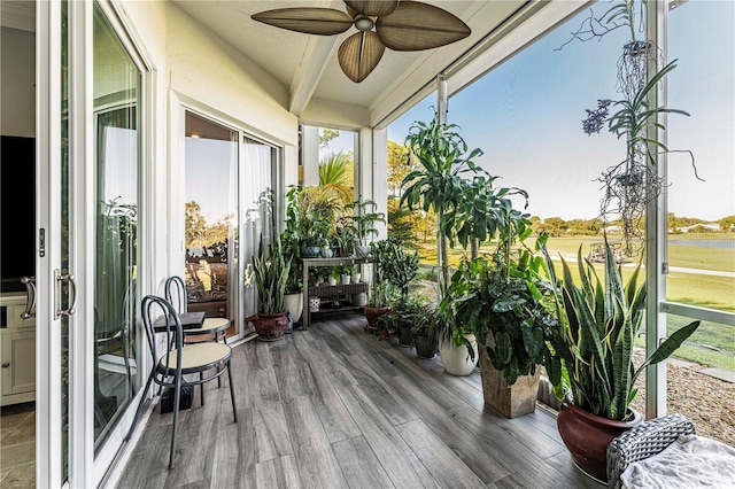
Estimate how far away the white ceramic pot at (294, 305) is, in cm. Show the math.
Edge pixels: (294, 293), (294, 323)
Physical size ≈ 37.8 cm
Size in the image = 323 − 293 = 30 px
Focal length ≈ 290 px
Distance = focal length × physical size ÷ size in the image = 290 × 37.8 ÷ 30 = 365.4 cm
